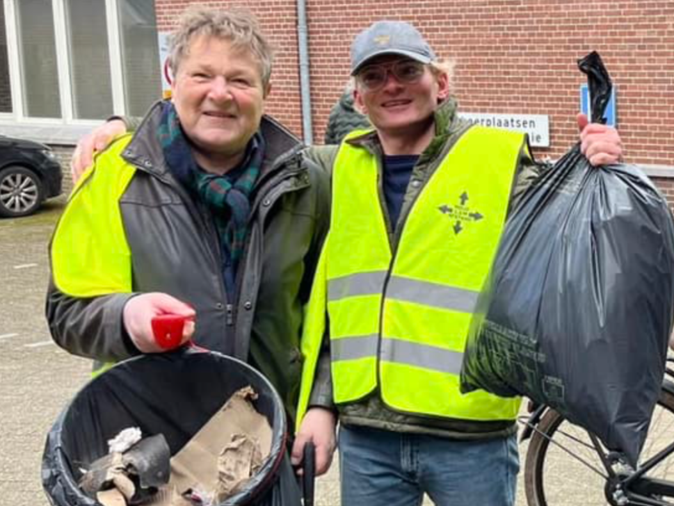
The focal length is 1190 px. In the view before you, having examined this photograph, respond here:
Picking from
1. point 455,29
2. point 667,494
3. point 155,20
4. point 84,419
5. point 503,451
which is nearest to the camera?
point 84,419

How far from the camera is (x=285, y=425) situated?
236cm

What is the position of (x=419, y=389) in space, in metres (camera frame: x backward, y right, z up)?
(-2.80, 0.19, -0.32)

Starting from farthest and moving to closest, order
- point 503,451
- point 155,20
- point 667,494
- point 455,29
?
point 155,20
point 455,29
point 667,494
point 503,451

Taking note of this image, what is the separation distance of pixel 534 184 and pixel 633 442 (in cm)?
63

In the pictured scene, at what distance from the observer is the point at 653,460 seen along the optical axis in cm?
407

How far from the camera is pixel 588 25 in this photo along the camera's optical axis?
1074 cm

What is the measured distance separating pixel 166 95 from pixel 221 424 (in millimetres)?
877

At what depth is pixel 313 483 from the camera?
266 cm

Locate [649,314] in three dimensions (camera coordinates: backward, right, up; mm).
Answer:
(-2504, 662, -131)

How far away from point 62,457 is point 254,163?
0.79 metres

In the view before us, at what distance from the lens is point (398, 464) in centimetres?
290

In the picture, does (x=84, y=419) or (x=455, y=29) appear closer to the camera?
(x=84, y=419)

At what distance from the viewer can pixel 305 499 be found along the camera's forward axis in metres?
2.62

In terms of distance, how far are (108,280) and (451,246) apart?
2.62 feet

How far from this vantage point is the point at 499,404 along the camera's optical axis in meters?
2.82

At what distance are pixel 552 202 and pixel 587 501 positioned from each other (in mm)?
2547

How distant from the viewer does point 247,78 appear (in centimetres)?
258

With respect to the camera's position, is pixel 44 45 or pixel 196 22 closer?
pixel 196 22

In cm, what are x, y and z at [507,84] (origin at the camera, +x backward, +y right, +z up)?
(-1138, 163, 161)

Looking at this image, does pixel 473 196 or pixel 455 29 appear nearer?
pixel 473 196

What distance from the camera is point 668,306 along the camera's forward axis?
2558mm

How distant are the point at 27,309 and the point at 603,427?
7329 millimetres
